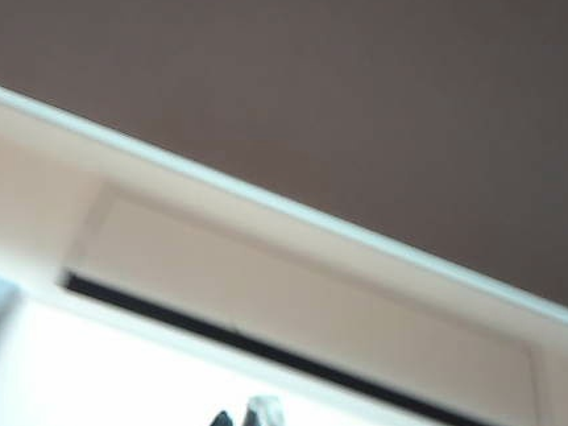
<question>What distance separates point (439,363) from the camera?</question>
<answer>I'd estimate 18.7 inches.</answer>
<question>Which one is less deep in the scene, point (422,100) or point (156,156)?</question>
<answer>Point (422,100) is nearer.</answer>
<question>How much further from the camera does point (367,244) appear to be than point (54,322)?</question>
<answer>That's about 5.2 inches.</answer>
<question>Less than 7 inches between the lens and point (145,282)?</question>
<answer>No.</answer>
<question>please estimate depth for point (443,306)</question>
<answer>Roughly 20.1 inches.</answer>
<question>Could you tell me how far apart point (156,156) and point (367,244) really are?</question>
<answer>Close to 7.7 inches.</answer>
